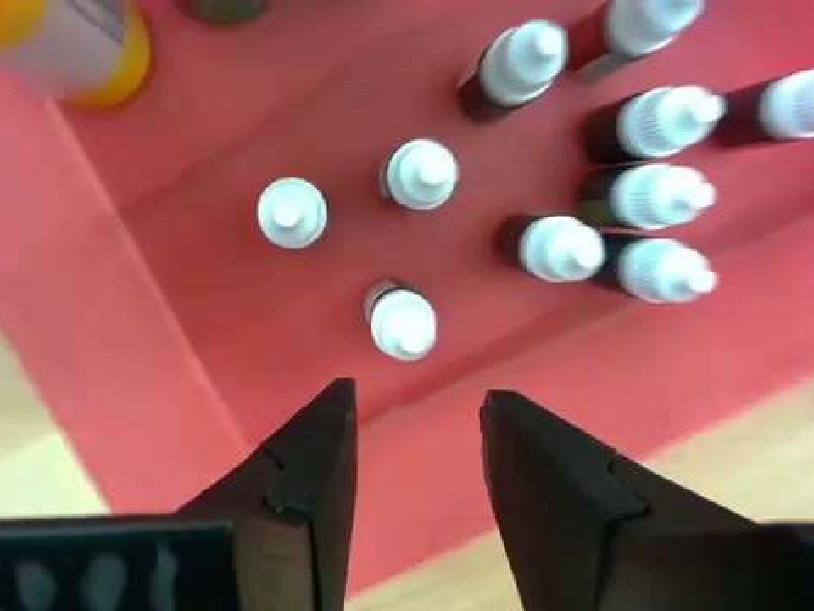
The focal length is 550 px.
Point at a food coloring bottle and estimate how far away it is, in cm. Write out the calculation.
Position in the image: (558, 246)
Edge pixels: (550, 216), (550, 280)
Size in pixels = 280 - 216 = 64 px
Physical size ~ 1.7 cm
Depth = focal length * physical size / size in pixels = 550 * 1.7 / 64 = 14.6 cm
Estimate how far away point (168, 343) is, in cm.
17.2
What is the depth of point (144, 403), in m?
0.14
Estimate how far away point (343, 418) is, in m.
0.09
